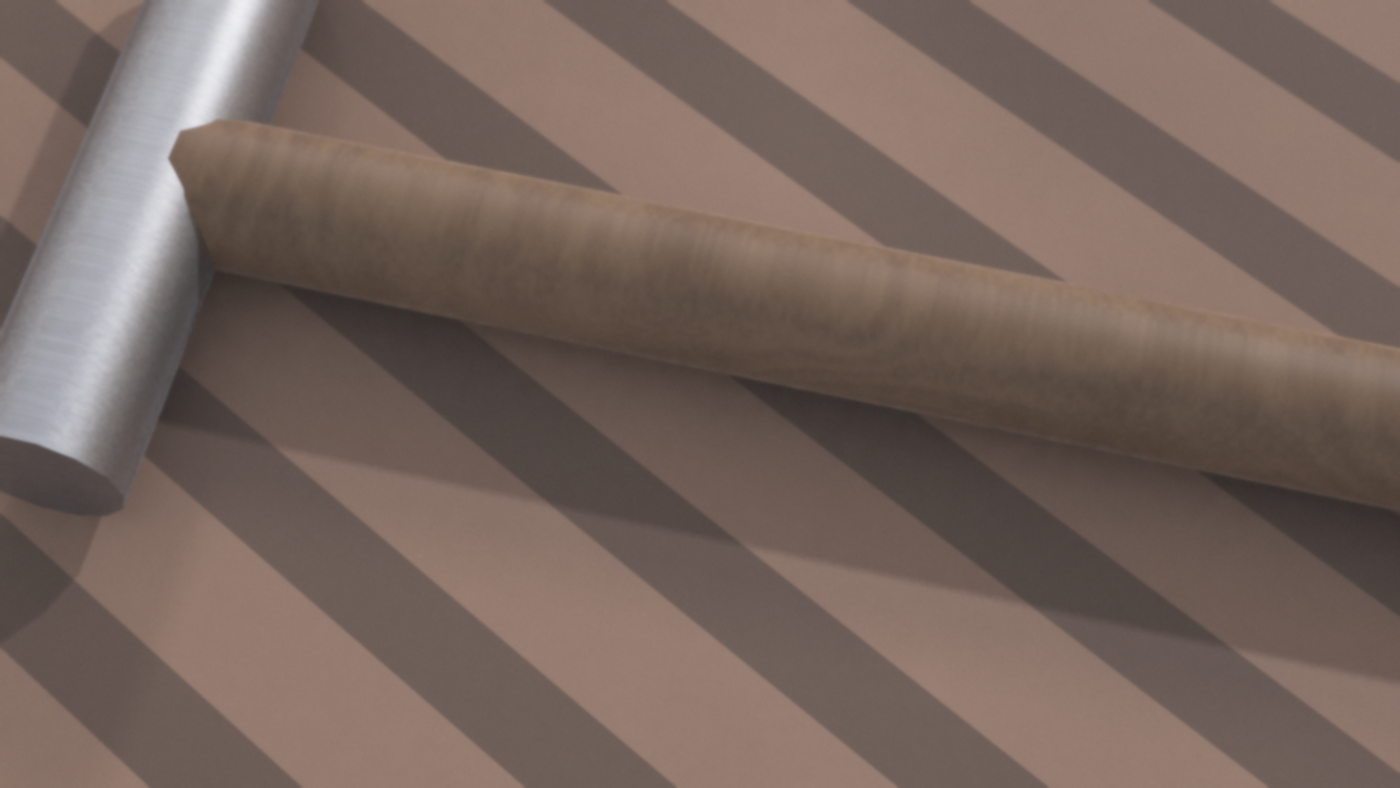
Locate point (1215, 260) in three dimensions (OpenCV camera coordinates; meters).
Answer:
(0.088, -0.023, 0.351)

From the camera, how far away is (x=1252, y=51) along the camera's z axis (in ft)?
1.217

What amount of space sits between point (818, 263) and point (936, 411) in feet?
0.099

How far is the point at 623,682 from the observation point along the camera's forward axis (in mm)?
314

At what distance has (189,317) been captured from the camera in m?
0.326

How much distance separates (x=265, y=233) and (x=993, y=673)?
13.3 cm

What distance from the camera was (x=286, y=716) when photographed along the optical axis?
0.311m

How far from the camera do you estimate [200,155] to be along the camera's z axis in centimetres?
32.6

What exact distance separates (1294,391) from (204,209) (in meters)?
0.171

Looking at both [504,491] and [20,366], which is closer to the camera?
[20,366]

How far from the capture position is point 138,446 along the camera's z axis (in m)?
0.316

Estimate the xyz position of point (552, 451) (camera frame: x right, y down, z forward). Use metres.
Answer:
(-0.024, 0.009, 0.332)

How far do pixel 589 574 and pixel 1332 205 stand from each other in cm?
14.5

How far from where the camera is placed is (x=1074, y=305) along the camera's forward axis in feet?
1.040

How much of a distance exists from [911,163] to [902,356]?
0.054 meters

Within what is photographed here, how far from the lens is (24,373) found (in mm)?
307

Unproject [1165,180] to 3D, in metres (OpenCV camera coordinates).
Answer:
(0.081, -0.037, 0.358)

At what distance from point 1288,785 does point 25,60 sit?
0.806ft

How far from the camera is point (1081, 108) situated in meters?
0.365
